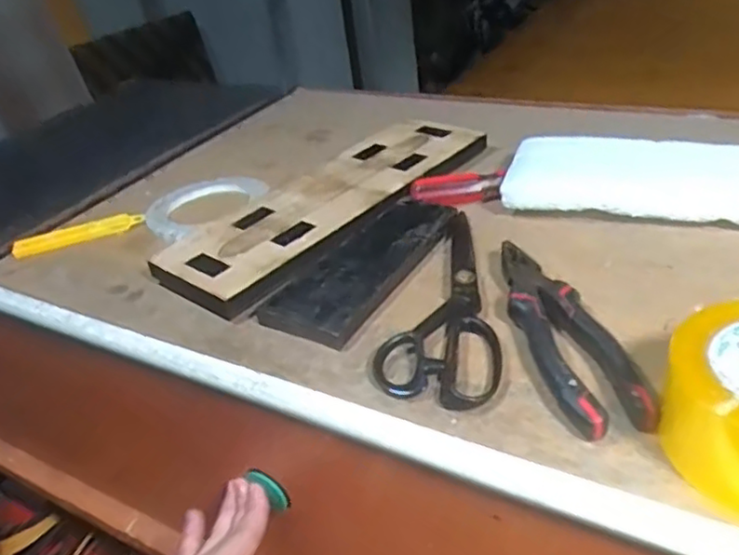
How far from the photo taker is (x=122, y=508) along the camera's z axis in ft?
2.39

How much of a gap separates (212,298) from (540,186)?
298mm

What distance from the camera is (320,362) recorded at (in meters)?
0.48

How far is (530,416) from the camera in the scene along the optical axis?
409mm

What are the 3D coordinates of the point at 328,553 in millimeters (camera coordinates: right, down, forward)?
(-35, 234, 572)

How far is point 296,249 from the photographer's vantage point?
0.57 metres

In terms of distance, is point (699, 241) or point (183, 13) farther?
point (183, 13)

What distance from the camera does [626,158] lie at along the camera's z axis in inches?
24.47

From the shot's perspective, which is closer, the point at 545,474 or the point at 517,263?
the point at 545,474

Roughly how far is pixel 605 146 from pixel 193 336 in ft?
1.37

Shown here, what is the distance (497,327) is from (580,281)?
0.08 m

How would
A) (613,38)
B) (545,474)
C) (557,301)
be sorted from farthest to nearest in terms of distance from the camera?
(613,38)
(557,301)
(545,474)

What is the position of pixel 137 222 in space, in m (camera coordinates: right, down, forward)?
(-0.243, -0.058, 0.707)

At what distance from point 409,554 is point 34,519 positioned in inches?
20.71

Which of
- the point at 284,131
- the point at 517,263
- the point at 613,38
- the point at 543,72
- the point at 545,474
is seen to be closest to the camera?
the point at 545,474

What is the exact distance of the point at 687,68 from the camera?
201.9 cm

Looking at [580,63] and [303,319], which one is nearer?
[303,319]

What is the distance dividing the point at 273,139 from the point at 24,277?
1.173ft

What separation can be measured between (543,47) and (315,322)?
190.6 centimetres

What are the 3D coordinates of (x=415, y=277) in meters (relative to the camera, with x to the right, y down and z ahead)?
(0.037, 0.000, 0.550)

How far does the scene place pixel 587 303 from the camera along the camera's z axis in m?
0.49

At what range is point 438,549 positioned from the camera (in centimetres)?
55.9

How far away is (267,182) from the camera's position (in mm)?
755
